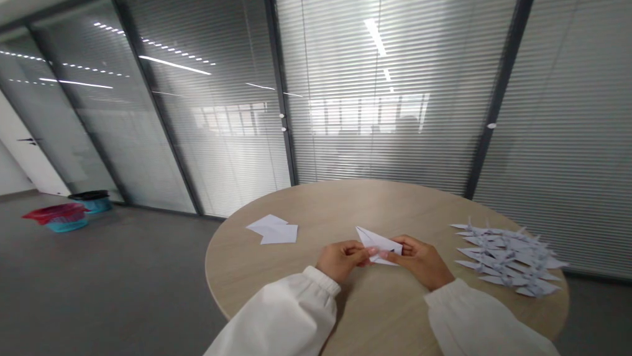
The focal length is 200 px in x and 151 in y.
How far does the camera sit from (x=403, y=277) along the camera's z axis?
0.365m

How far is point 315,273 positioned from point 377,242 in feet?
0.403

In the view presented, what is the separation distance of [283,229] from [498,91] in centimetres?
118.5

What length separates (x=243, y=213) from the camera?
0.670 m

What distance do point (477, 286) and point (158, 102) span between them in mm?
2269

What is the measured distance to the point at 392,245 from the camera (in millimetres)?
335

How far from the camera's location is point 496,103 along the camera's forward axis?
848 millimetres

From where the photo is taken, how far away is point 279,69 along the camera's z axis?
3.800 feet

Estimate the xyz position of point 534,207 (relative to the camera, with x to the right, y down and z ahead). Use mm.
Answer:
(1144, 206, 946)

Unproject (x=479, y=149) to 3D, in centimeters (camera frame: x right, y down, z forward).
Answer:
(82.9, -19.4, 93.7)

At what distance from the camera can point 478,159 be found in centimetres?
96.2

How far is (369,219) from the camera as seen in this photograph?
591 millimetres

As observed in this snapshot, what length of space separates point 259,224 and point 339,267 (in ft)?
1.139

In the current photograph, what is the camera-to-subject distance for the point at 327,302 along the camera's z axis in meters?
0.272

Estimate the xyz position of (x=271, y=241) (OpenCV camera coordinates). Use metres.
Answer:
(-0.110, 0.210, 0.508)

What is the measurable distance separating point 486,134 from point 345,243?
1067 millimetres

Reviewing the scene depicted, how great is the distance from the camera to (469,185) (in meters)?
1.024
